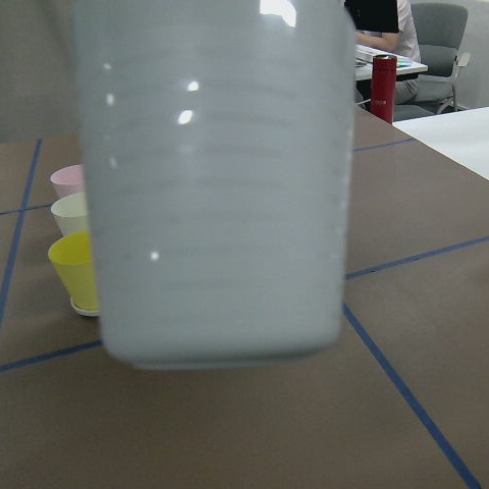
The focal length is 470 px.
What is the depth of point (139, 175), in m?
0.131
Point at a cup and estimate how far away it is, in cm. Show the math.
Location: (70, 254)
Edges: (67, 235), (77, 312)
Size in the image = √((77 - 67)² + (312 - 235)²) = 78 px
True size ≈ 9.5 cm
Distance from the camera = focal length × true size / size in the image = 470 × 9.5 / 78 = 57.2 cm
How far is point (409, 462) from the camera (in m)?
0.405
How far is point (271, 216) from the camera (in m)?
0.133
